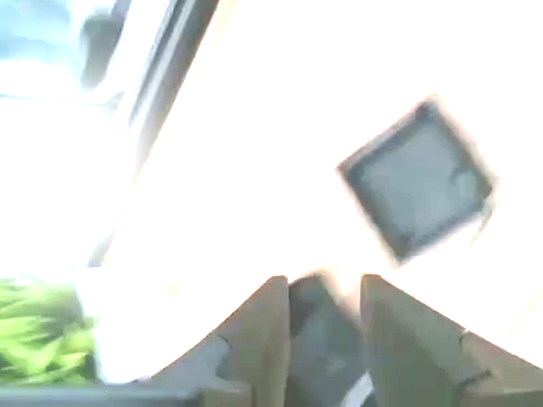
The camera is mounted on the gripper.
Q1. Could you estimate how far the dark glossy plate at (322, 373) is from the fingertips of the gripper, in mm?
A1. 128 mm

